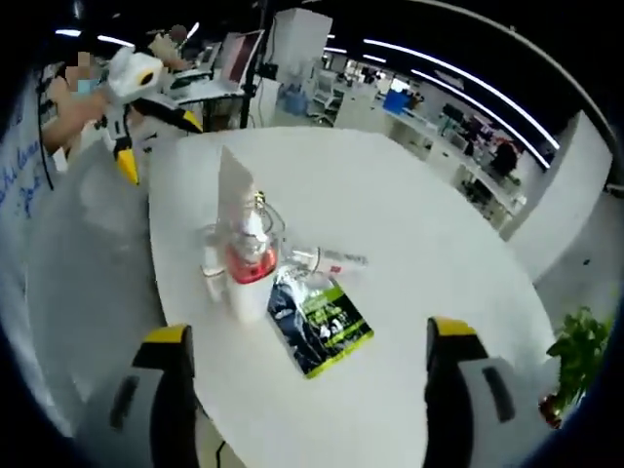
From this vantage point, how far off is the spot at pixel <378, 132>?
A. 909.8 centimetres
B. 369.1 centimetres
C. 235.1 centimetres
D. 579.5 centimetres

C

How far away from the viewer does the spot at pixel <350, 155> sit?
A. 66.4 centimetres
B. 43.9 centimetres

A

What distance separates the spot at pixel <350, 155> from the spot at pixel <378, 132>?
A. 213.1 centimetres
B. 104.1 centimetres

A

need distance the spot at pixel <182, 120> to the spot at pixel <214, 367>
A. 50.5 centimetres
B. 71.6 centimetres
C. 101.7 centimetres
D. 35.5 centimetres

D

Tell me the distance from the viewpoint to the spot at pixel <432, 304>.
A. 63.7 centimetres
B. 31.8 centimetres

B

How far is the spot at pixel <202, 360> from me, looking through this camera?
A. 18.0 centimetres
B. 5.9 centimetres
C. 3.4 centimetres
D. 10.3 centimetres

A

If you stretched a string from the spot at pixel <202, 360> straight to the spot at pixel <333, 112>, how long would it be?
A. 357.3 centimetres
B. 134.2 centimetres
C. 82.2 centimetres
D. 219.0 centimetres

A

